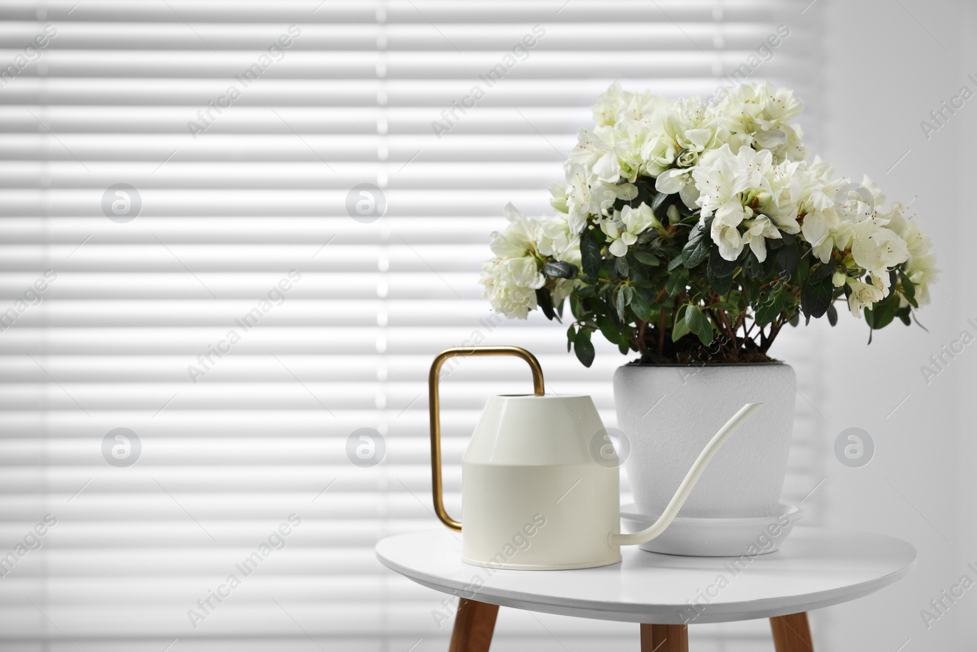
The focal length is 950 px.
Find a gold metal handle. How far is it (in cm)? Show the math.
Position in the image: (438, 415)
Opposite edges: (434, 510), (493, 346)
Size in the image = sqrt((493 - 434)^2 + (510 - 346)^2) = 174 px
Physical size: about 15.6 cm
Distance = focal length * physical size / size in the image = 950 * 15.6 / 174 = 85.2 cm
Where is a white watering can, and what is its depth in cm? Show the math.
Position in the image: (545, 478)
Opposite edges: (431, 449), (677, 510)
Size in the image = sqrt((677 - 431)^2 + (510 - 449)^2) = 253 px
Physical size: about 20.7 cm
Distance = focal length * physical size / size in the image = 950 * 20.7 / 253 = 77.7 cm
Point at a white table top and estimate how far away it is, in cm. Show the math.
Position in the image: (669, 578)
Opposite edges: (388, 566), (911, 566)
Size in the image = 911 - 388 = 523 px
Physical size: about 41.3 cm
Distance = focal length * physical size / size in the image = 950 * 41.3 / 523 = 75.0 cm
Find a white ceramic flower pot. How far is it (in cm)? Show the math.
Position in the image: (690, 425)
Opposite edges: (618, 415), (789, 451)
Size in the image = sqrt((789 - 618)^2 + (451 - 415)^2) = 175 px
Physical size: about 15.2 cm
Distance = focal length * physical size / size in the image = 950 * 15.2 / 175 = 82.5 cm
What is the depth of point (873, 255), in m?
0.76
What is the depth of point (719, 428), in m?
0.82
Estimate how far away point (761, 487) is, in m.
0.83
